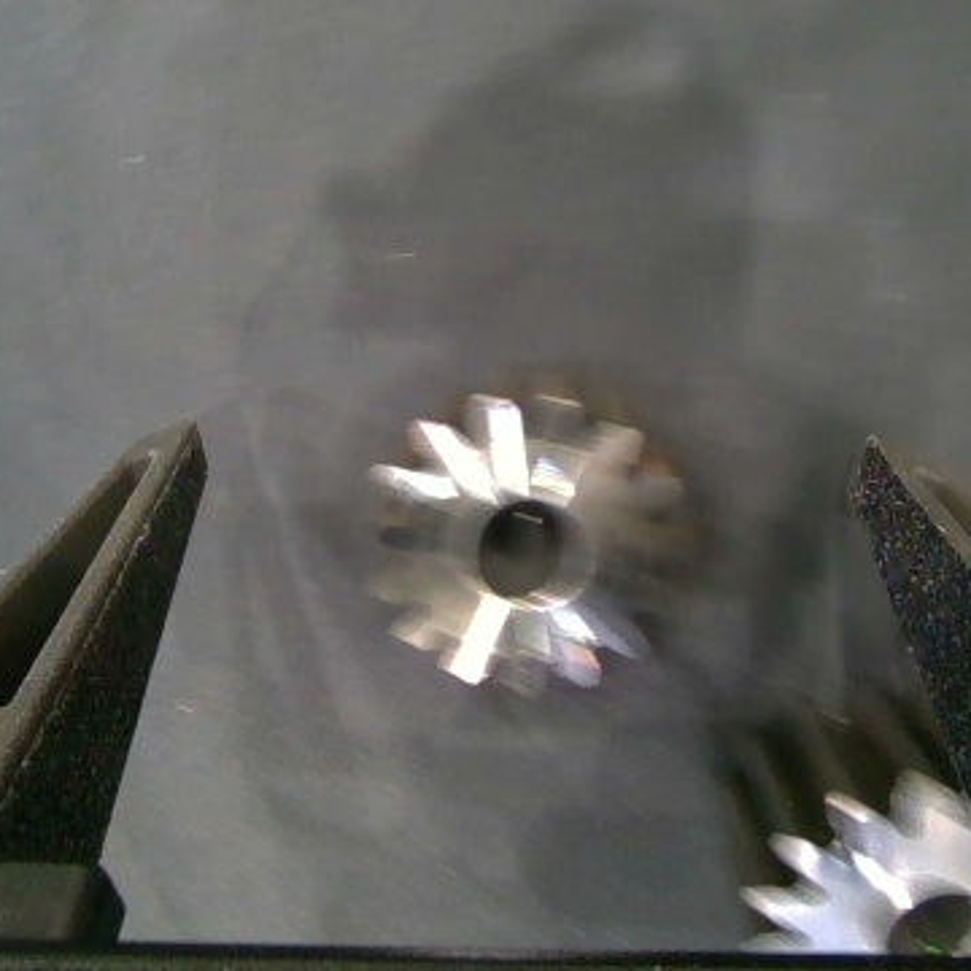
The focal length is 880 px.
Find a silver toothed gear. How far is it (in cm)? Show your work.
Location: (530, 508)
Edges: (387, 543), (672, 543)
Size in the image = 672 - 387 = 285 px
Real size ≈ 4.0 cm
Depth = focal length × real size / size in the image = 880 × 4.0 / 285 = 12.4 cm
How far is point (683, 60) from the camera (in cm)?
12.5
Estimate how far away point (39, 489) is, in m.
0.15
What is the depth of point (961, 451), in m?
0.14
